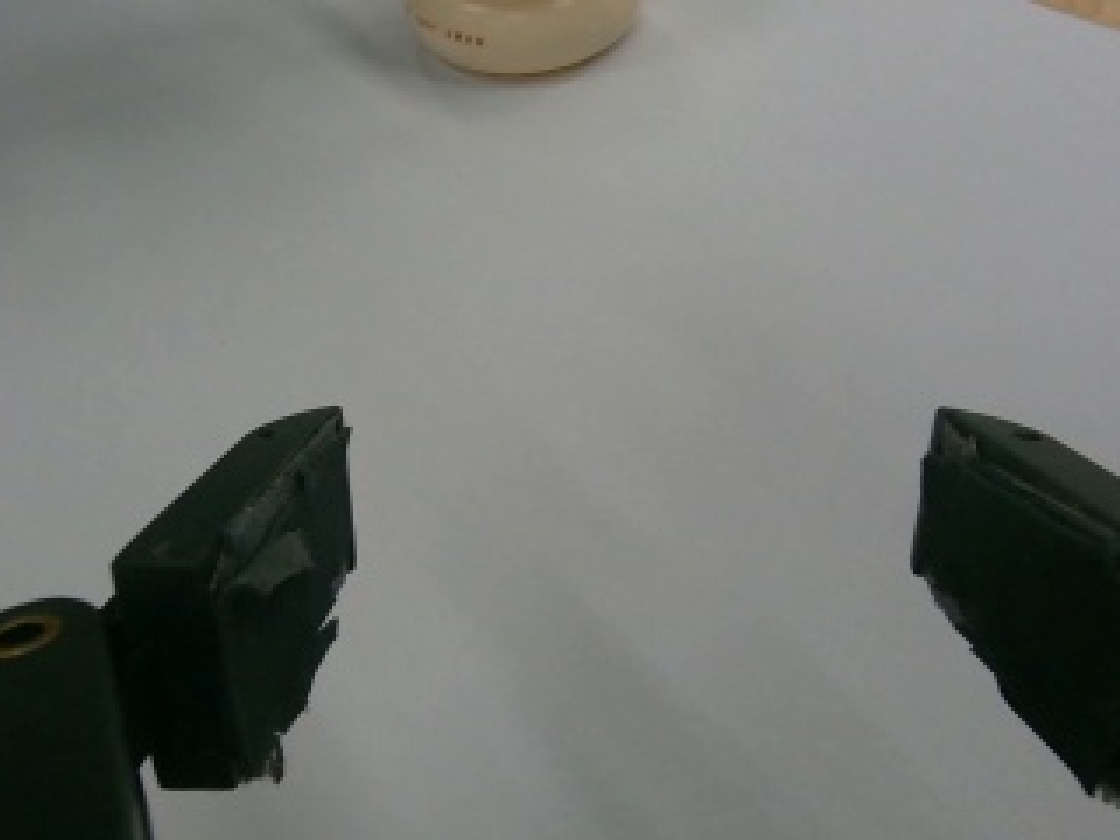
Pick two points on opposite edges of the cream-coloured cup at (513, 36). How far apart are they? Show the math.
Actual span ≈ 8.3 cm
Endpoints: (421, 36), (621, 36)
Span in the image = 621 − 421 = 200 px
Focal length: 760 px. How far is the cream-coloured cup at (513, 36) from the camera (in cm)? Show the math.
Depth = focal length × actual span ÷ span in the image = 760 × 8.3 ÷ 200 = 31.5 cm
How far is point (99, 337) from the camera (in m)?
0.245
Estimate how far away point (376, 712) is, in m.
0.169
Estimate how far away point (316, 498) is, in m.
0.085
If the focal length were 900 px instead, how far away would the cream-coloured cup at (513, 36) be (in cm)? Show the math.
Depth = focal length × actual span ÷ span in the image = 900 × 8.3 ÷ 200 = 37.4 cm
